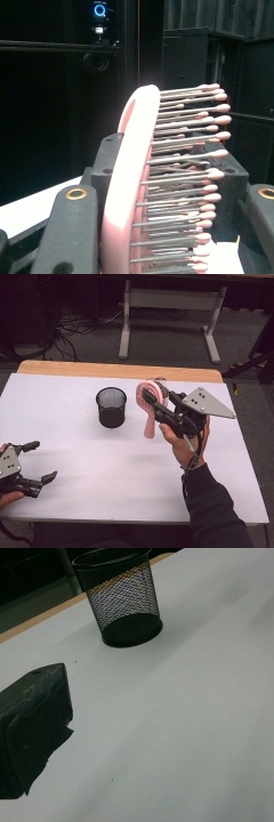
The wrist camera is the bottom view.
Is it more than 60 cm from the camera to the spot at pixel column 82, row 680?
No
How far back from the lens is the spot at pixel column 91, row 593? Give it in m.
Roughly 0.283 m from the viewpoint.
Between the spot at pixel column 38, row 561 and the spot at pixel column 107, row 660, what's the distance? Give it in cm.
Around 174.2 cm.
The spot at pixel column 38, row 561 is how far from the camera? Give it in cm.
Estimated at 172.5 cm.
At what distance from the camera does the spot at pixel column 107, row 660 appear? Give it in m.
Somewhere near 0.301 m.
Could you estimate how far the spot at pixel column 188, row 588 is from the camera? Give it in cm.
Close to 42.2 cm.
